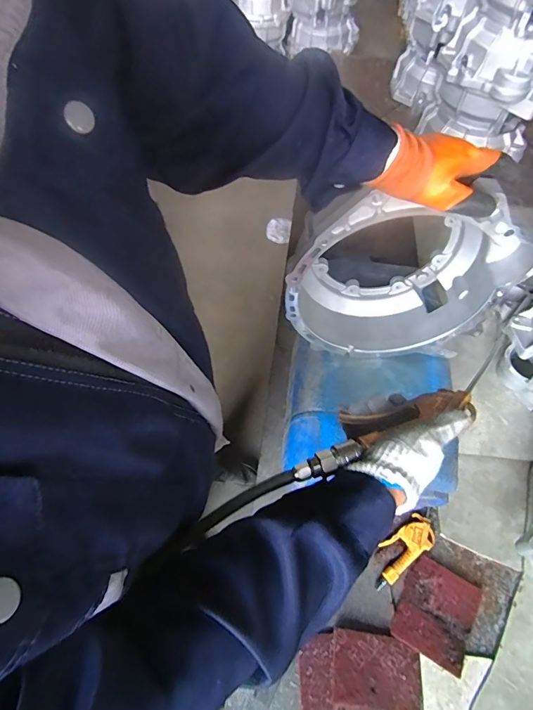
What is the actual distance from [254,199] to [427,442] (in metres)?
1.756

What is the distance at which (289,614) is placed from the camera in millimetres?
267

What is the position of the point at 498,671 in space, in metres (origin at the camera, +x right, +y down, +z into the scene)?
(0.397, 0.543, 0.701)

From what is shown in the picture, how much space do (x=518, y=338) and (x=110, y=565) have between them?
899 mm

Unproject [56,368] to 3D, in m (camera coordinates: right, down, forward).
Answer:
(-0.093, 0.006, 0.180)

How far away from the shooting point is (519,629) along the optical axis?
0.728 metres

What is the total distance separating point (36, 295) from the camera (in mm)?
164

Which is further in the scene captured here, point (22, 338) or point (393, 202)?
point (393, 202)

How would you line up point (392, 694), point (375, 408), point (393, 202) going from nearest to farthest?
1. point (375, 408)
2. point (393, 202)
3. point (392, 694)

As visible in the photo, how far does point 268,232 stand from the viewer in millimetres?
1785

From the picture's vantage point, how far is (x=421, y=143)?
16.35 inches

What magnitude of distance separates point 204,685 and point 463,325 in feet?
1.970

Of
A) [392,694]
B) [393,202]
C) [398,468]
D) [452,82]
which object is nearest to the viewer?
[398,468]

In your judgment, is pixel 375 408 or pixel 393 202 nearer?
pixel 375 408

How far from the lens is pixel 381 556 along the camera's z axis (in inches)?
30.87

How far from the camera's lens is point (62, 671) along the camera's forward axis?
7.40 inches

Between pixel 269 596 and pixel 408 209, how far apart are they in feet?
1.403

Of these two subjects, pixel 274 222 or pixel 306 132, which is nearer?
pixel 306 132

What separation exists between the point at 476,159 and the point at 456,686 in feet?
2.662

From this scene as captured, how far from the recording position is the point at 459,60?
3.655 ft

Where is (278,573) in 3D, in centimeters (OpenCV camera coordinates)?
(0.8, 14.9, 27.8)

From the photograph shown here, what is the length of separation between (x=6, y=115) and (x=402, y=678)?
0.897 meters

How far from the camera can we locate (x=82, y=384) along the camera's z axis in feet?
0.620
